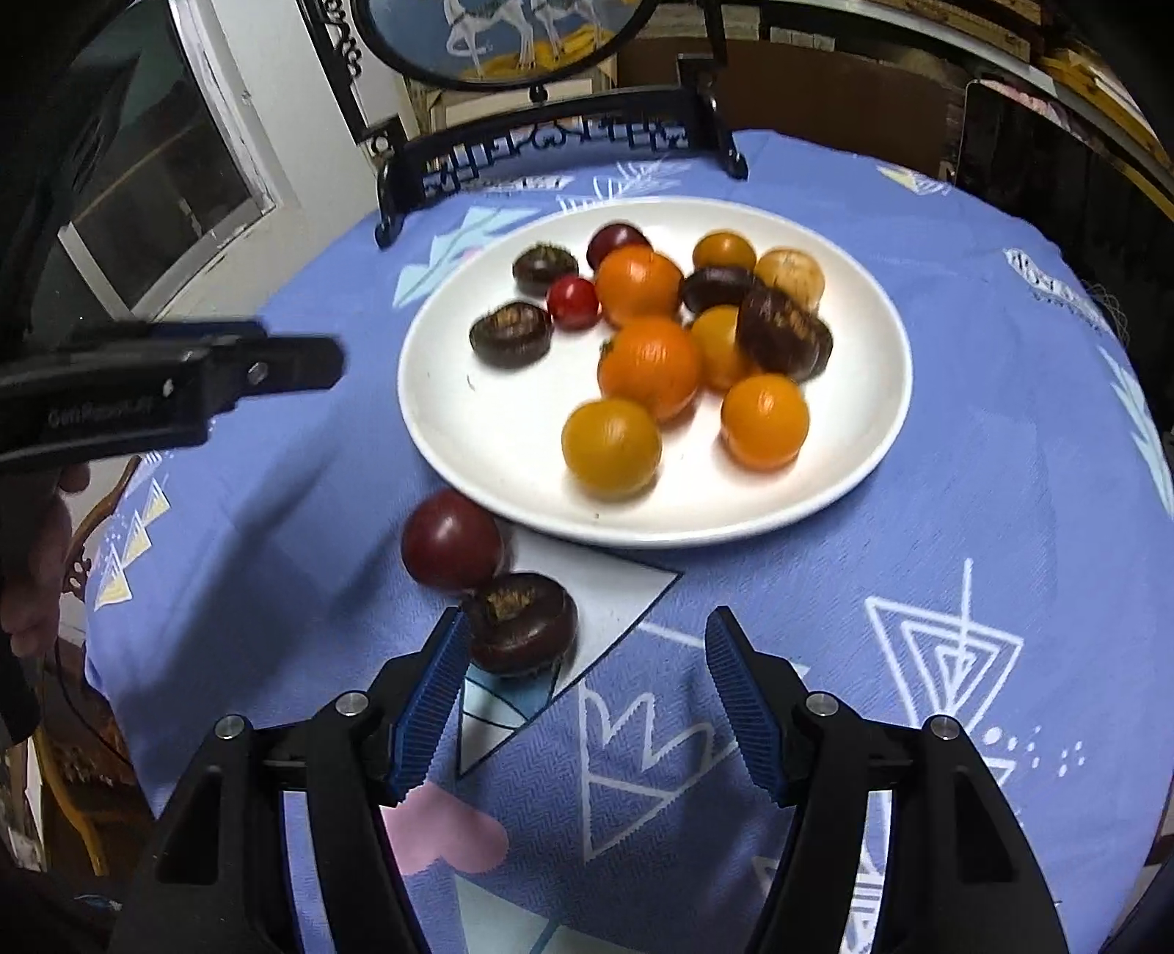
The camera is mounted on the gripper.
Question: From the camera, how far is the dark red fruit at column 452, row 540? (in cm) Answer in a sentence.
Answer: From the viewpoint of this photo, the dark red fruit at column 452, row 540 is 15.4cm away.

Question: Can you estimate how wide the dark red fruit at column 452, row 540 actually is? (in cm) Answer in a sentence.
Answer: In reality, the dark red fruit at column 452, row 540 is 3.9cm wide.

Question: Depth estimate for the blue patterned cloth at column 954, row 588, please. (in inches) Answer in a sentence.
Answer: The estimated depth of the blue patterned cloth at column 954, row 588 from the camera is 5.5in.

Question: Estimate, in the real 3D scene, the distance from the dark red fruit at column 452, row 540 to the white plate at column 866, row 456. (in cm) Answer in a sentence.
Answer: The distance from the dark red fruit at column 452, row 540 to the white plate at column 866, row 456 is 15.3cm.

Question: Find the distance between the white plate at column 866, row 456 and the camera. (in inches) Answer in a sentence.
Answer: In camera coordinates, the white plate at column 866, row 456 has a depth of 5.6in.

